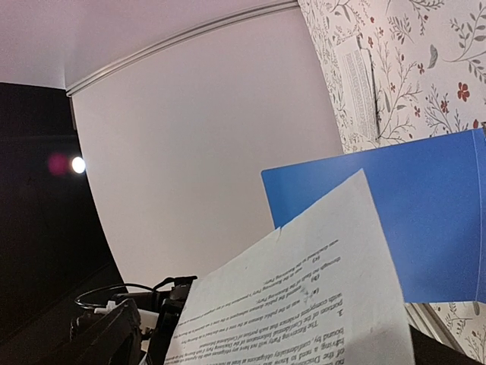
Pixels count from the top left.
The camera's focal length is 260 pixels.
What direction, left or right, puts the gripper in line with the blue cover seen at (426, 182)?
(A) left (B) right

B

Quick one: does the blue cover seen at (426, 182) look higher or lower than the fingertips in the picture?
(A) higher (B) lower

A

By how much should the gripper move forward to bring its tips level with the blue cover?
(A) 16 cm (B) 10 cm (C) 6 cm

B

